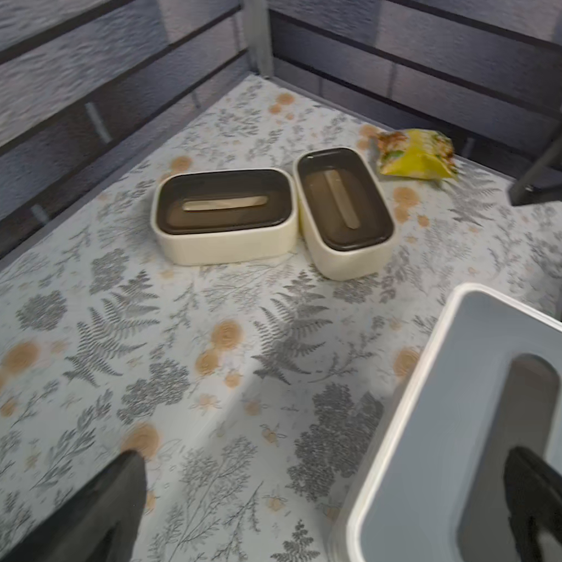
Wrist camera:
How far ahead along the tool axis is the grey lid located at (436,535) from the TCP? Tell me briefly.
Answer:
40 millimetres more.
Based on the wrist camera, what up or down move of the end effector aligns it with the grey lid located at (436,535)? Tell me briefly.
Answer:
Estimate: 106 millimetres down.
Does aligning the hand with the grey lid located at (436,535) involve moving right? (yes/no)
Answer:
yes
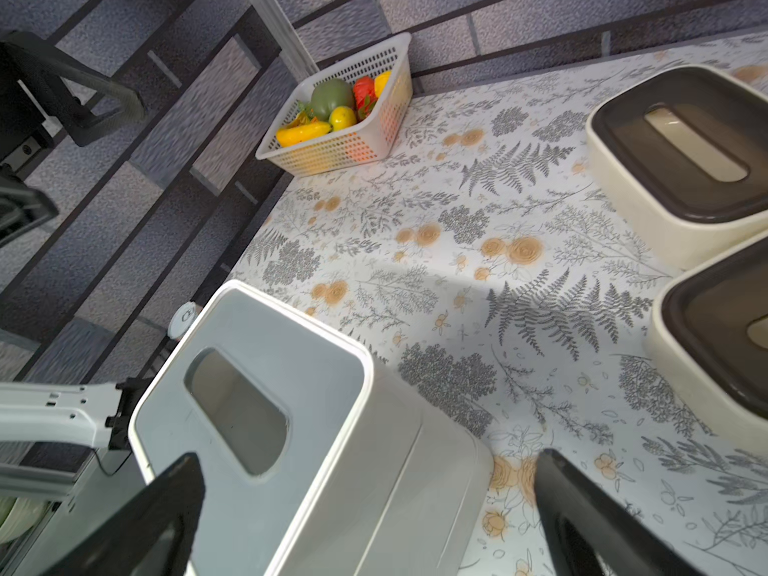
How far ahead along the tool axis is the dark brown lid located at (749,124) from the TCP? Tell me briefly.
Answer:
253 millimetres more.
Based on the wrist camera, what up or down move of the end effector aligns it with the dark brown lid located at (749,124)? Tell me briefly.
Answer:
Estimate: 70 millimetres up.
Does aligning the hand with the dark brown lid located at (749,124) involve moving right? (yes/no)
Answer:
yes
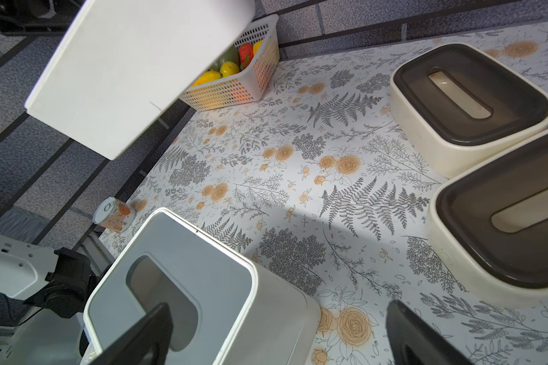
How far ahead along the tool axis is the dark brown lid located at (518,107) from the TCP? Tell me briefly.
Answer:
199 millimetres more.
Based on the wrist camera, what up or down move of the end effector aligns it with the dark brown lid located at (518,107)? Tell me briefly.
Answer:
Estimate: 56 millimetres up.
Does aligning the hand with the dark brown lid located at (518,107) involve moving right? (yes/no)
Answer:
yes
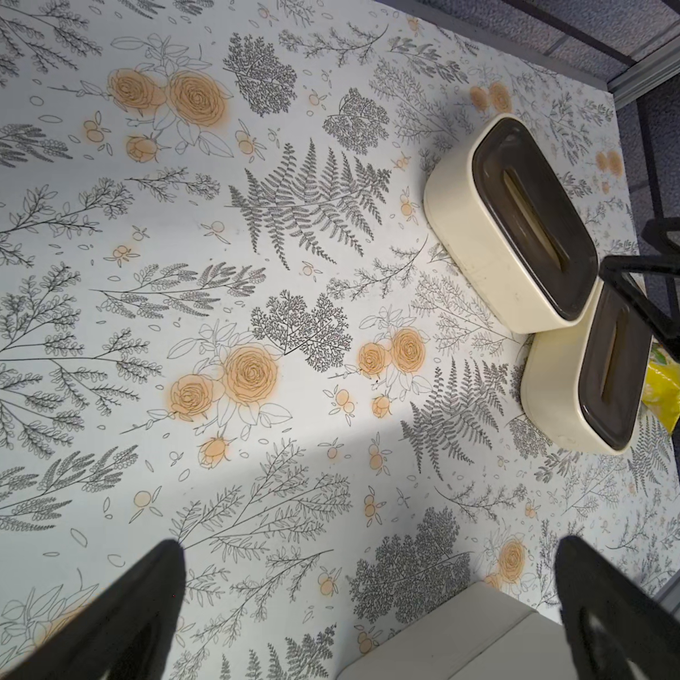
How far ahead along the tool axis is the dark brown slotted lid located at (519,187) from the TCP? Tell me briefly.
Answer:
321 millimetres more.
Based on the wrist camera, what up or down move of the end effector aligns it with the dark brown slotted lid located at (519,187)? Tell me briefly.
Answer:
Estimate: 43 millimetres up.
Does aligning the hand with the dark brown slotted lid located at (519,187) involve moving right? (yes/no)
Answer:
yes
